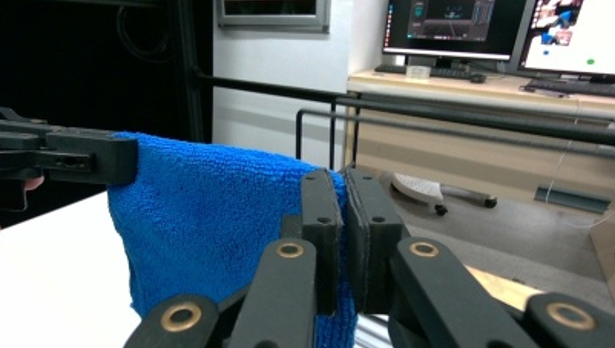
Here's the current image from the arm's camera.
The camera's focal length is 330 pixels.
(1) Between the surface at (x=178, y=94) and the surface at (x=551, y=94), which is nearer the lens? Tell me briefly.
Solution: It looks like the surface at (x=551, y=94) is nearer.
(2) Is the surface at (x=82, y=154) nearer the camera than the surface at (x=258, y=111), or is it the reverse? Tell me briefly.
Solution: It's the surface at (x=82, y=154).
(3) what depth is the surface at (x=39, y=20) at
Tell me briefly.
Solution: Maybe 116.6cm.
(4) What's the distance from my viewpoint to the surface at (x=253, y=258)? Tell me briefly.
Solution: I'd say 14.7cm.
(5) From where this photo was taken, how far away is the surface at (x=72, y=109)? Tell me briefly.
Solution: It's about 133.6cm away.
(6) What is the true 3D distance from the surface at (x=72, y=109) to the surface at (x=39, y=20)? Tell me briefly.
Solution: Around 32.8cm, point to point.
